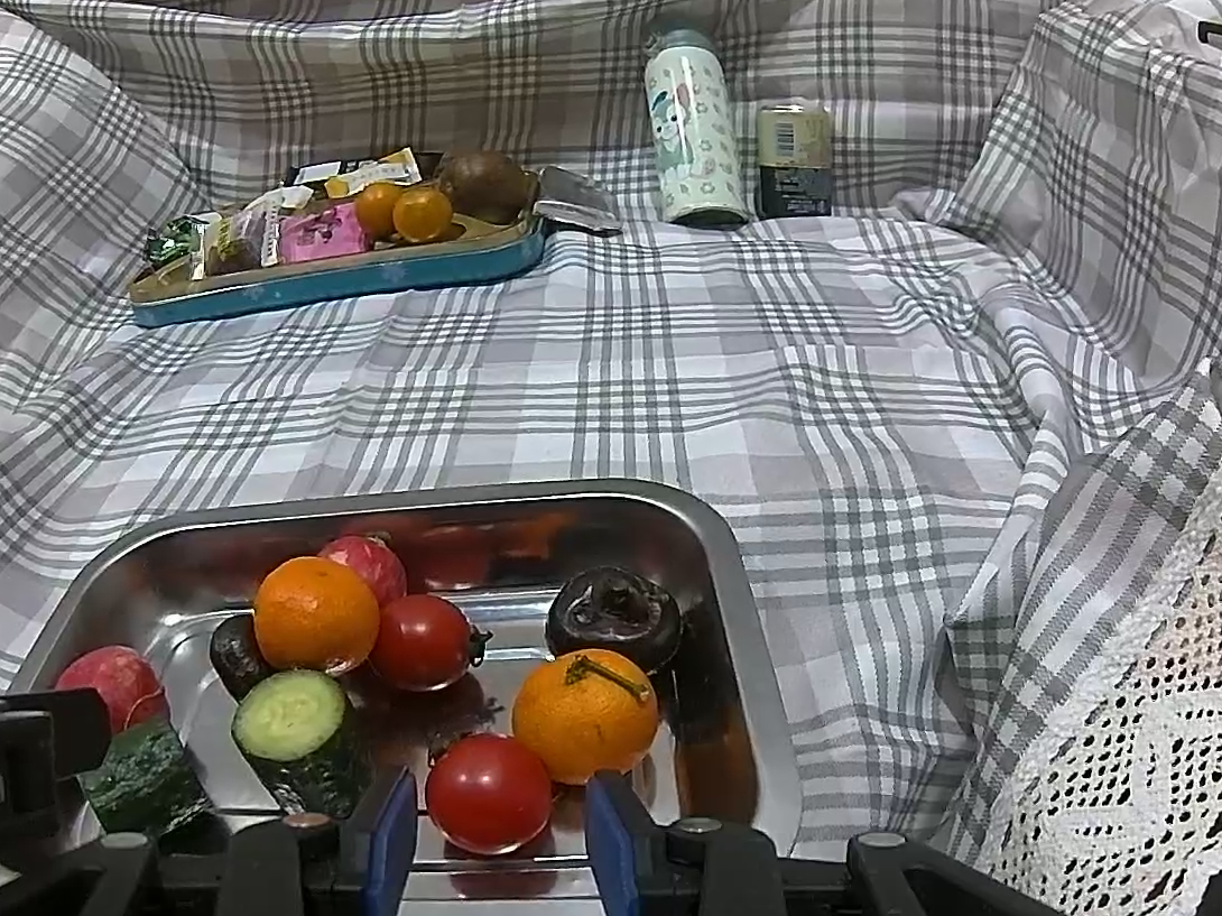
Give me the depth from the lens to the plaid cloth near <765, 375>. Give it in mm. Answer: Roughly 380 mm.
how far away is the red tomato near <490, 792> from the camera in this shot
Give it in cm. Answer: Roughly 22.4 cm.
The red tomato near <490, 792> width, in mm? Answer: Roughly 34 mm.
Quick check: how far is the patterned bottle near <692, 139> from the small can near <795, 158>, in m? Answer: Roughly 0.078 m.
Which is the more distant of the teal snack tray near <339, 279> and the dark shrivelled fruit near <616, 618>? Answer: The teal snack tray.
